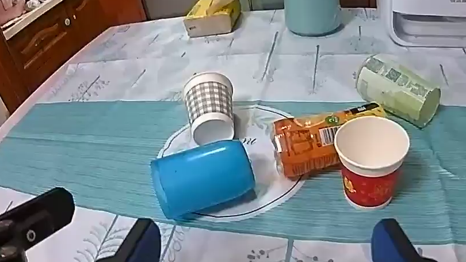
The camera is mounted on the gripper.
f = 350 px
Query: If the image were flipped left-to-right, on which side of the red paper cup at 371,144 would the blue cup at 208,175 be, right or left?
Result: right
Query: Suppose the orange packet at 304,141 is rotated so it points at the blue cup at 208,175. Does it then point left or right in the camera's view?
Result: left
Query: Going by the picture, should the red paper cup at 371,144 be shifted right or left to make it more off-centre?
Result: right
